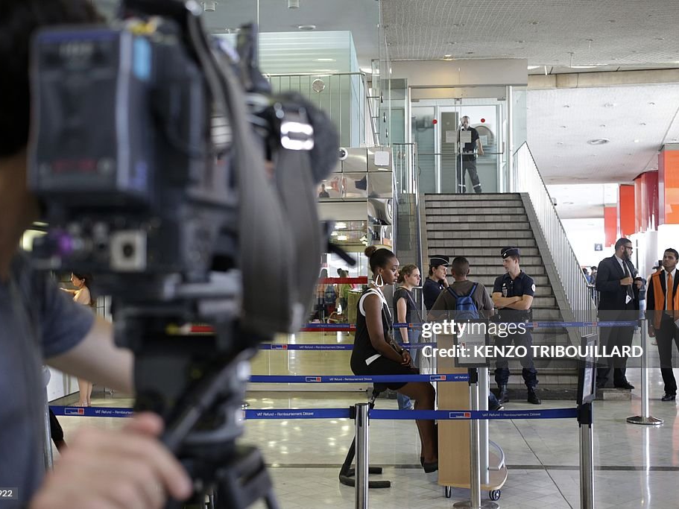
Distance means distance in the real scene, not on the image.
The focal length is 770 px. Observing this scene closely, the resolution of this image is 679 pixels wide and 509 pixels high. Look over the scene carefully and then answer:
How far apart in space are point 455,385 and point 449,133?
15.0 metres

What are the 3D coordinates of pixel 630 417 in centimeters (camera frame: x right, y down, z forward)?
(309, 173, 821)

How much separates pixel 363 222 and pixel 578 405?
20.1ft

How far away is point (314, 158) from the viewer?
31.3 inches

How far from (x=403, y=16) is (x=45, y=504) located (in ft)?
50.4

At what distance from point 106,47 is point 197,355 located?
26 cm

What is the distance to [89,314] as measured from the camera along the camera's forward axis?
1.02 m

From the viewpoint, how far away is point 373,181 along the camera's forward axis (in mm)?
9682

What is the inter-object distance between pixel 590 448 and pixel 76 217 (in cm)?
360

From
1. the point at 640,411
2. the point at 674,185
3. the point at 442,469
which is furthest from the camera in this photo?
the point at 674,185

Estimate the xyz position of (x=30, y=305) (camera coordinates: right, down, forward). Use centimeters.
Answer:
(-35, 6, 88)

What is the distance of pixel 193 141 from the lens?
57cm

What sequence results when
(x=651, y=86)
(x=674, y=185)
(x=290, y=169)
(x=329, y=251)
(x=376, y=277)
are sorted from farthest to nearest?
(x=674, y=185) > (x=651, y=86) > (x=376, y=277) > (x=329, y=251) > (x=290, y=169)

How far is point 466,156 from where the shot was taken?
1975 centimetres

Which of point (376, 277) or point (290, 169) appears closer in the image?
point (290, 169)

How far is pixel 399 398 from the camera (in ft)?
24.5

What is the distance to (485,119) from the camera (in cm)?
1981

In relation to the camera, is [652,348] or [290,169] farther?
[652,348]

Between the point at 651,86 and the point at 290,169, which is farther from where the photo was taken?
the point at 651,86

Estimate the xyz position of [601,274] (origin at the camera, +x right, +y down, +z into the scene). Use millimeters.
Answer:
(3660, 281, 10844)

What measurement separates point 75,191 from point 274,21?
33.9 feet

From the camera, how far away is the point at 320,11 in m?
10.6

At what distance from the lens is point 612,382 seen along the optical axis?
900 cm
